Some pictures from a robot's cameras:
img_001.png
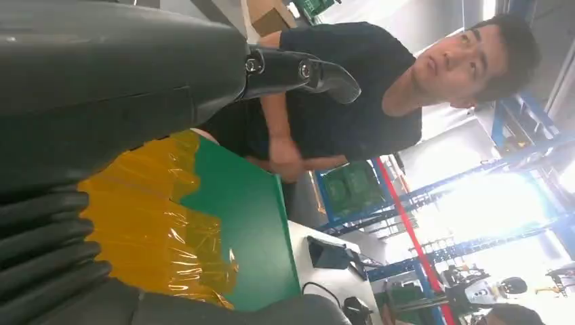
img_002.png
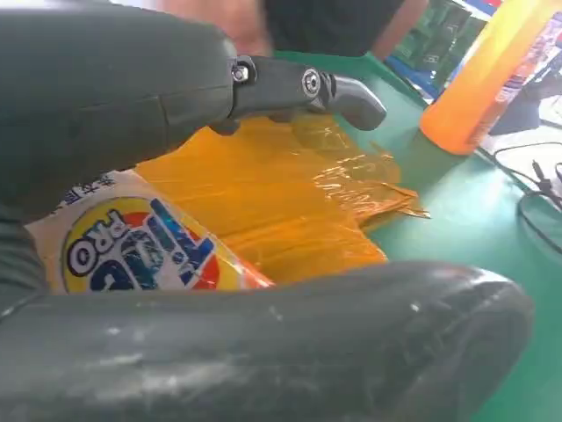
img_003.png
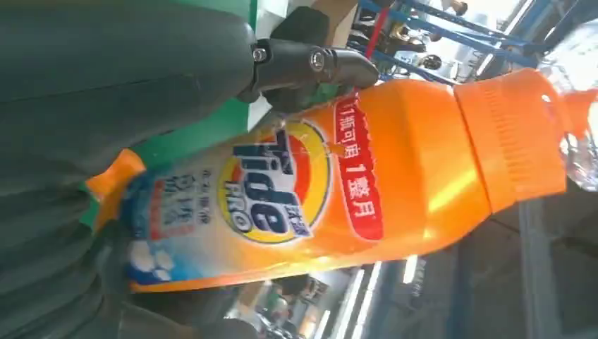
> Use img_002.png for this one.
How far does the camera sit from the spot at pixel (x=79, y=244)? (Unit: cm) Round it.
around 14 cm
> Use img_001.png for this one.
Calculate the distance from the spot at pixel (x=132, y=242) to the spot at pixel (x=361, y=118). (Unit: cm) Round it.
around 60 cm
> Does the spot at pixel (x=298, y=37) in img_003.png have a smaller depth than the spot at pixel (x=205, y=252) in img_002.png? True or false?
false
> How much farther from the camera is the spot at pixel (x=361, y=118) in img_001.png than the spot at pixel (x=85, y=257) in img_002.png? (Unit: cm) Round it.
63 cm
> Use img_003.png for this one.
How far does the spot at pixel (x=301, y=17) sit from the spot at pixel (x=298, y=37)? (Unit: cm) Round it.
around 6 cm
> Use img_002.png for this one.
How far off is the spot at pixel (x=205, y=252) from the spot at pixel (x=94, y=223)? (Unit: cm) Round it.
around 4 cm
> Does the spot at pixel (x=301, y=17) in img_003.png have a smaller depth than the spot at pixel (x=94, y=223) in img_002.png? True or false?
false
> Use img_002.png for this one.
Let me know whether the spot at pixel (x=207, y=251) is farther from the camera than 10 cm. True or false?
true
